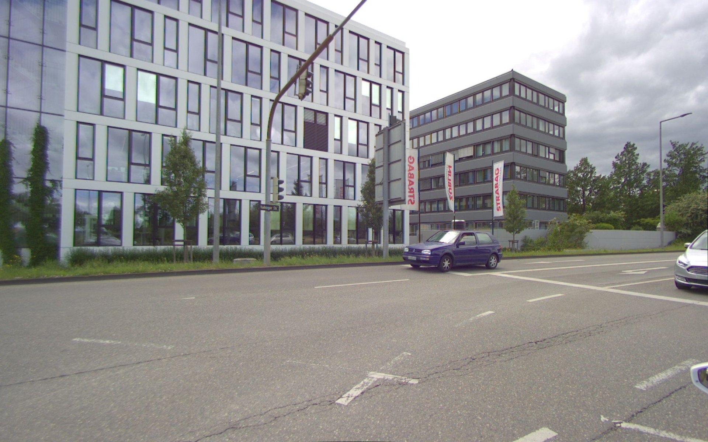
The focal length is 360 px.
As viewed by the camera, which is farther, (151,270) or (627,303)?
(151,270)

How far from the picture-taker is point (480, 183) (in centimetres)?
4772

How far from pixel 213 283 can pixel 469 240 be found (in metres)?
9.01

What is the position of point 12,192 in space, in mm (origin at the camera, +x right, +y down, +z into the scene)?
(-17869, -1535, 18835)

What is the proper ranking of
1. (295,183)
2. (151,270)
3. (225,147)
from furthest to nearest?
(295,183) → (225,147) → (151,270)

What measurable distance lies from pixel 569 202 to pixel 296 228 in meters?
61.7

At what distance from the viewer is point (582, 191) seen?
249 feet

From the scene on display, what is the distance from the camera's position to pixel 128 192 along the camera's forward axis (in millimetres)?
20783

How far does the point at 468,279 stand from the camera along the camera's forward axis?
10.1 m

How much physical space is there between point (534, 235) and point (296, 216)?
72.8ft

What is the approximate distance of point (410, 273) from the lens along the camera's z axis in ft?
36.1

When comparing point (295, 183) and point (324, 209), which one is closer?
point (324, 209)

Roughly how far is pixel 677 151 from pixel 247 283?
73.3 m

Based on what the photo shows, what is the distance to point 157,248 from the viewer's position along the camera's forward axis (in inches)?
823

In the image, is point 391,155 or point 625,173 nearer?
point 391,155

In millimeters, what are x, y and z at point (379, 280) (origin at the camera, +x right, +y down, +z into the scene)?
(603, 1440, 9517)

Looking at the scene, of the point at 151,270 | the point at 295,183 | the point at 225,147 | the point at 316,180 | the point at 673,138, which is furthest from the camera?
the point at 673,138

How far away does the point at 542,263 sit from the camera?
14.5 m

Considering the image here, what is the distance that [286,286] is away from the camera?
858 centimetres

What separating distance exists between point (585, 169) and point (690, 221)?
109 feet

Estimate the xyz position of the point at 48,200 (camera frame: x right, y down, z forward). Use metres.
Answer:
(-16.73, -1.18, 19.71)

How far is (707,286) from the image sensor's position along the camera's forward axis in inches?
372

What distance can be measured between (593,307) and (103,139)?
2356cm
